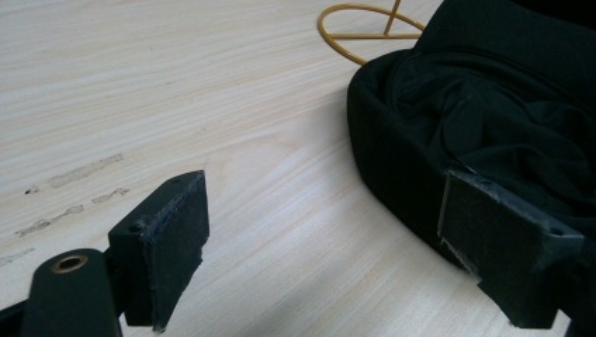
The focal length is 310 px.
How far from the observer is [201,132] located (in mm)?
216

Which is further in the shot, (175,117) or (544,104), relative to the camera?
(544,104)

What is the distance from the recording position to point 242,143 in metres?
0.217

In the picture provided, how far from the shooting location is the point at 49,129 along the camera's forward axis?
0.638 feet

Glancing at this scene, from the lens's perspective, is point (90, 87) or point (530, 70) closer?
point (90, 87)

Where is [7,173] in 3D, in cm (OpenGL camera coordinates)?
(-16.4, -0.3, -17.1)

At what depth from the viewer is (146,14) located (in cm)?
30.4

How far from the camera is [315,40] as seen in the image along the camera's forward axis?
1.090 feet

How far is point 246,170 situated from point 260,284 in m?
0.076

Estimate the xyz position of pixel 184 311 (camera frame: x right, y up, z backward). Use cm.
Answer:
(-5.4, -6.7, -14.3)

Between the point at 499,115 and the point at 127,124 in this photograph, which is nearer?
the point at 127,124

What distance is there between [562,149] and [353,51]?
0.681 ft

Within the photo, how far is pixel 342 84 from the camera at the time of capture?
0.287m

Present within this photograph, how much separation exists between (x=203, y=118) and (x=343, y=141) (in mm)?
108

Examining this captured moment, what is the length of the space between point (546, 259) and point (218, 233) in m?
0.145

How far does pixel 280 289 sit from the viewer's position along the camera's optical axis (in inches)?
6.20

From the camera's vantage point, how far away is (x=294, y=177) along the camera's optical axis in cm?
20.6

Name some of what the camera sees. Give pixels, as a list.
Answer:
- wire stand [364, 32]
